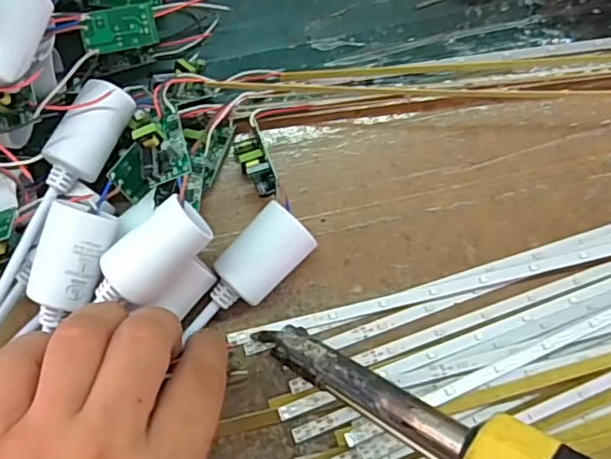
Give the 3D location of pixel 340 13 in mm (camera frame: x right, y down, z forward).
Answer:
(20, -123, 332)

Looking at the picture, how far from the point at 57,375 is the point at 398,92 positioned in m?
0.207

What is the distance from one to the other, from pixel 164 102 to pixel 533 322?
0.206m

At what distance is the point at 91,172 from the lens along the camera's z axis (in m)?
0.260

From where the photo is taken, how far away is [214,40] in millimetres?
321

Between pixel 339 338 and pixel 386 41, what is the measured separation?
0.540ft

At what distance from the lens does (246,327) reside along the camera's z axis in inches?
11.48

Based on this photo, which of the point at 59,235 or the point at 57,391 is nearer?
the point at 57,391

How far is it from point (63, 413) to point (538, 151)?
0.857 feet

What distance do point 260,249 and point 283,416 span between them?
7.8 cm

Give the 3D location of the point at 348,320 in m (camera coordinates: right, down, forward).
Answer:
(0.019, 0.043, 0.299)

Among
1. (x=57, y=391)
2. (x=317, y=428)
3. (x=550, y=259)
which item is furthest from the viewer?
(x=550, y=259)

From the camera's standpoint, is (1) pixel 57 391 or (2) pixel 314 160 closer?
(1) pixel 57 391

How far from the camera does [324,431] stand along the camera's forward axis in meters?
0.283

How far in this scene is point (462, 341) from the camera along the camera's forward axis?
0.302 metres

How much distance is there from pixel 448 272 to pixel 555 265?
5.1cm

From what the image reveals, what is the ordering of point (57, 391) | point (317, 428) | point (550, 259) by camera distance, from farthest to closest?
1. point (550, 259)
2. point (317, 428)
3. point (57, 391)

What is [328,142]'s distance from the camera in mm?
314

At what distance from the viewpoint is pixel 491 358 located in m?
0.296

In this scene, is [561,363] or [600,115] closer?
[561,363]

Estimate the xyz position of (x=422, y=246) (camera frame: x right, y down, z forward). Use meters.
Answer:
(0.057, 0.007, 0.311)

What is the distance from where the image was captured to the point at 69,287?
0.793ft

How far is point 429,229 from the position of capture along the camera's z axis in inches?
12.33
